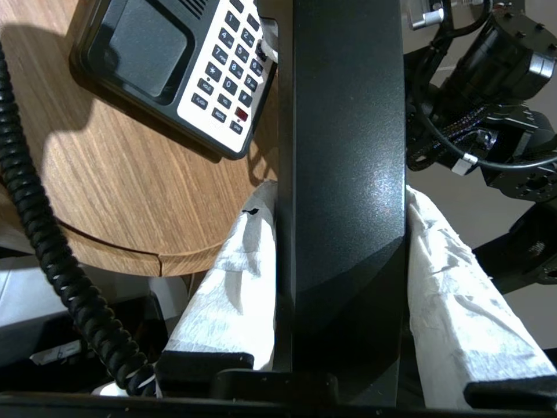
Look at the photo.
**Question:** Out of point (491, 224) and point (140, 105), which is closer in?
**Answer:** Point (140, 105)

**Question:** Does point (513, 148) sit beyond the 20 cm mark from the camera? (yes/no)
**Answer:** Yes

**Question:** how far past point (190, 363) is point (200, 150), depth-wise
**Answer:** Roughly 28.4 cm

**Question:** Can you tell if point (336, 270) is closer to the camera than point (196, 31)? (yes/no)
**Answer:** Yes

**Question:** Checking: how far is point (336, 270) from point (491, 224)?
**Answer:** Roughly 88.0 cm

